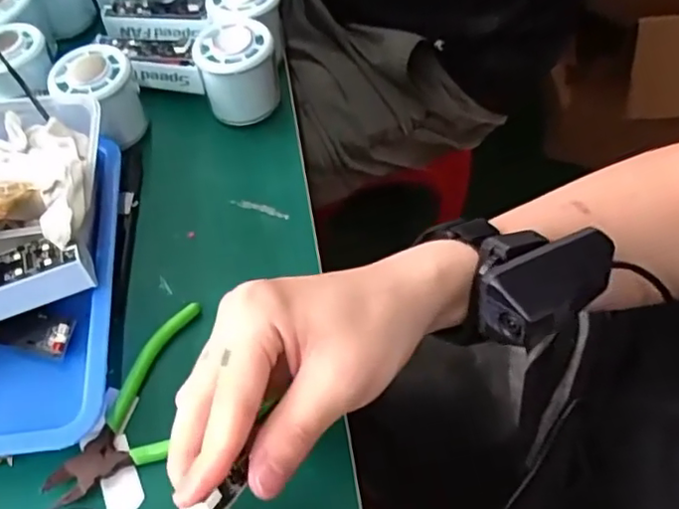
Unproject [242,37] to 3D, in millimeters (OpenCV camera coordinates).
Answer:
(-70, -154, 412)

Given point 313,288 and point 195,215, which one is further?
point 195,215

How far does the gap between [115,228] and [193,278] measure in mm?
60

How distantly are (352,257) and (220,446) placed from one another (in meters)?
0.781

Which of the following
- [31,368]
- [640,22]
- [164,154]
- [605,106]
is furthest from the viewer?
[605,106]

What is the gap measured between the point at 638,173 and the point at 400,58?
34.6cm

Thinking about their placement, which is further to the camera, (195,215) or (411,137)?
(411,137)

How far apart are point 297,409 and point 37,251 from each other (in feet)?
0.565

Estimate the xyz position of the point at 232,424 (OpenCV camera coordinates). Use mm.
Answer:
(-43, 66, 232)

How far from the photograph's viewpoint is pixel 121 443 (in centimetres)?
31.0

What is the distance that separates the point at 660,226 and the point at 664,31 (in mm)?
929

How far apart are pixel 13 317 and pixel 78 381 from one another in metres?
0.052

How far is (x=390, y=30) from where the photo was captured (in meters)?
0.660

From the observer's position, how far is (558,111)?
130.0cm

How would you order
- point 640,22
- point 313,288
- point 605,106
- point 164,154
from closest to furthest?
point 313,288 → point 164,154 → point 640,22 → point 605,106

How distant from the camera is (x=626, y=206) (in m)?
0.355

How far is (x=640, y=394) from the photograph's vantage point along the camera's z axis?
0.372 metres

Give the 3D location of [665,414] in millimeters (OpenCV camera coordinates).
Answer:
(174, 86, 362)

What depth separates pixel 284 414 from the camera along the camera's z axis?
24.5cm

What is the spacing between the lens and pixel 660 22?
1116 millimetres

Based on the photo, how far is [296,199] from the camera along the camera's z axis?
40.8 cm

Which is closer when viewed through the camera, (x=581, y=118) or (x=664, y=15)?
(x=664, y=15)

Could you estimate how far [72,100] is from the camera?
0.367m
